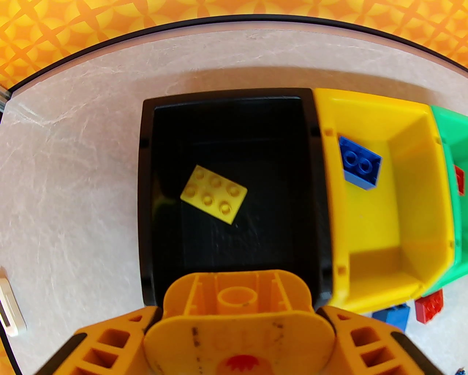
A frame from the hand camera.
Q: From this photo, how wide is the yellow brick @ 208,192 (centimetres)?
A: 3.2 cm.
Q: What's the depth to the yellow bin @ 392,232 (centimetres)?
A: 21.0 cm.
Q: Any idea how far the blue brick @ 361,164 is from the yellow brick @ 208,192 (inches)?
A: 5.6 in.
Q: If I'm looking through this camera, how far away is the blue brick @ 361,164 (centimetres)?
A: 20.6 cm.
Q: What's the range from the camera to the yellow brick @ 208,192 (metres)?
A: 0.204 m.
